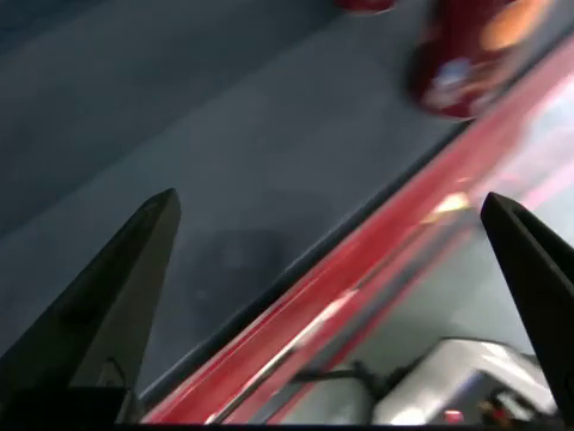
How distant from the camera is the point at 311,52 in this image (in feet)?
1.070

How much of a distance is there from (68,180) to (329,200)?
0.182 meters

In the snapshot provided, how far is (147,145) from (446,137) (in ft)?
0.713

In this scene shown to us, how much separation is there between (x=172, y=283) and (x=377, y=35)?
0.257 meters

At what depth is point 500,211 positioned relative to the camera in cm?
11.0

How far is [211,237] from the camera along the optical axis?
0.837ft

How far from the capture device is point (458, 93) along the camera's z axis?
26.0 centimetres

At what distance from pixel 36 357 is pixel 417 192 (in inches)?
9.86

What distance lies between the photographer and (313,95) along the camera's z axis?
305mm

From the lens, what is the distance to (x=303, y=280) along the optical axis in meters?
0.241

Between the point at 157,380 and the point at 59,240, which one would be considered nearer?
the point at 157,380

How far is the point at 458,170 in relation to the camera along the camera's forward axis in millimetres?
292

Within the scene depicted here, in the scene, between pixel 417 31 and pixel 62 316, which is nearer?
pixel 62 316

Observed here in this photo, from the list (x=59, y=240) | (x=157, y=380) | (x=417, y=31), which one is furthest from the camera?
(x=417, y=31)

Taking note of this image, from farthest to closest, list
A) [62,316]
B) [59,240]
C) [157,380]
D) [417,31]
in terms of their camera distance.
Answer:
[417,31] > [59,240] > [157,380] > [62,316]

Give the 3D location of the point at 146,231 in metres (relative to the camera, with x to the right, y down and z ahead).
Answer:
(-0.037, 0.004, 0.104)

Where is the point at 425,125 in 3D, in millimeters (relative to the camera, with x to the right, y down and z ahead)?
(102, -66, 285)

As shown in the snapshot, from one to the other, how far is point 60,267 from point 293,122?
184 millimetres

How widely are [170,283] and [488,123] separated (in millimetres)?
255

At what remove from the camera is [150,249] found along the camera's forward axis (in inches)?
4.05

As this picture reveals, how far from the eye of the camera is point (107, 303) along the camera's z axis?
0.271ft

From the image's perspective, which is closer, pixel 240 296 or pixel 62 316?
pixel 62 316

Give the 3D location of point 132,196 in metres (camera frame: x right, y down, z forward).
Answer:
(-0.105, -0.012, 0.272)
